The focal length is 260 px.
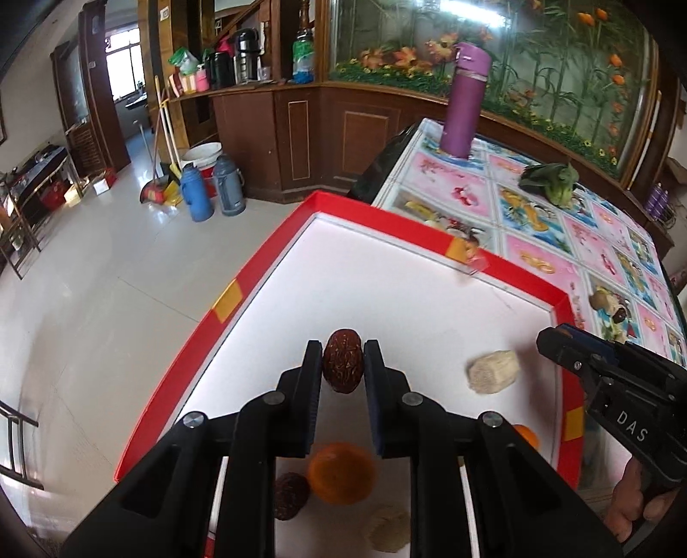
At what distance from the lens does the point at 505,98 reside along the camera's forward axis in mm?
852

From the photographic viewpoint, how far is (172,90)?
1078 mm

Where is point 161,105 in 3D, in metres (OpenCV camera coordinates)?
(-1.168, -1.153, 1.119)

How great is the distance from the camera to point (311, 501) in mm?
103

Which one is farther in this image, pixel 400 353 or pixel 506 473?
pixel 400 353

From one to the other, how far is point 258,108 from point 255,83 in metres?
0.185

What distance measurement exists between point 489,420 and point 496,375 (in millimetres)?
86

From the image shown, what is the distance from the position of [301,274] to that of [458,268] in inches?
5.28

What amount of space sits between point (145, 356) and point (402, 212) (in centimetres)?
116.7

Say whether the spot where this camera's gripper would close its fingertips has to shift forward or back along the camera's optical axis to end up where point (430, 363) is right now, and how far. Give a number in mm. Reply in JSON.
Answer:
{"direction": "forward", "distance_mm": 30}

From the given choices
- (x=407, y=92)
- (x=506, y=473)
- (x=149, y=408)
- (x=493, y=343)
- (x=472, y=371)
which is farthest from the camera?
(x=407, y=92)

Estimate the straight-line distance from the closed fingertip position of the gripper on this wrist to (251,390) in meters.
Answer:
0.060

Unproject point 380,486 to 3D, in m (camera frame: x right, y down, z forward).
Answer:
(0.021, 0.109, 0.110)

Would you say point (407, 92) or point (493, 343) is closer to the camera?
point (493, 343)

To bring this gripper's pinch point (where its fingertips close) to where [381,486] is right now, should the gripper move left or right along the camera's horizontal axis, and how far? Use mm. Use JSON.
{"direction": "right", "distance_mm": 22}

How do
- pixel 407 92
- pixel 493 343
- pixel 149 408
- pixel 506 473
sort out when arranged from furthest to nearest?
1. pixel 407 92
2. pixel 493 343
3. pixel 149 408
4. pixel 506 473

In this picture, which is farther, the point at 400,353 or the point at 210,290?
the point at 210,290

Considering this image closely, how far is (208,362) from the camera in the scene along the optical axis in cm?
14.3

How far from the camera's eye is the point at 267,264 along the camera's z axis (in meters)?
0.183

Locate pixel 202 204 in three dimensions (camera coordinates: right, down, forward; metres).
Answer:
(-0.811, -0.461, 1.346)

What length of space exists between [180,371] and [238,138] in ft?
4.963

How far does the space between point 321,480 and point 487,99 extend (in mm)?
1443

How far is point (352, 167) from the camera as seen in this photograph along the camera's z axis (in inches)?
53.95

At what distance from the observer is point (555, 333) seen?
12.3 cm

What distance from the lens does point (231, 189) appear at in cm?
134.2

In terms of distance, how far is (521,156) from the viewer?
47.3cm

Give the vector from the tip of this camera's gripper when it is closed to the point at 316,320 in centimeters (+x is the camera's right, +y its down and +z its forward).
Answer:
(-1.6, -1.0, 4.3)
